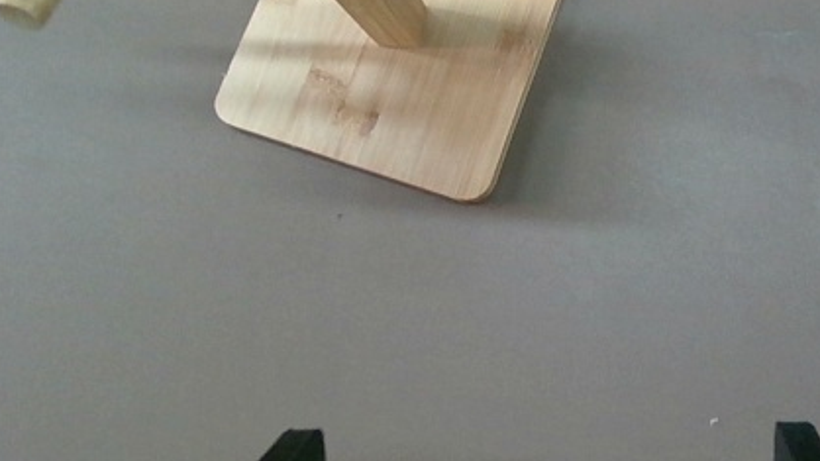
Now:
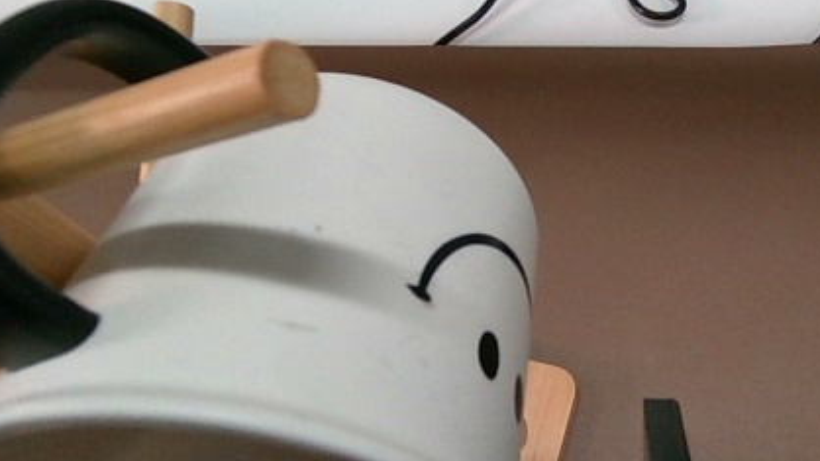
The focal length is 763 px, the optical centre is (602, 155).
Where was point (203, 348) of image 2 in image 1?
out of view
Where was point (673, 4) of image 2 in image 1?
out of view
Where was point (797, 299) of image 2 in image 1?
out of view
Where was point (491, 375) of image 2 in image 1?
moved
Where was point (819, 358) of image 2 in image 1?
out of view
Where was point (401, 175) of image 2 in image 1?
out of view
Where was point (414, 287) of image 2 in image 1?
out of view
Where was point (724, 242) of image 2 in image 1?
out of view
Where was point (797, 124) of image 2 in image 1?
out of view
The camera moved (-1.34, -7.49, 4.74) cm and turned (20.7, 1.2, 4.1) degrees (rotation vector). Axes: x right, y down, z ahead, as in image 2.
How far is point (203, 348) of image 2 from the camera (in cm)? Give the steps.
Same point in image 1: out of view, so can't triangulate
Depth ≈ 10.4 cm
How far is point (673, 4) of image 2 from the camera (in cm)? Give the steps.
Same point in image 1: out of view, so can't triangulate
Depth ≈ 54.6 cm
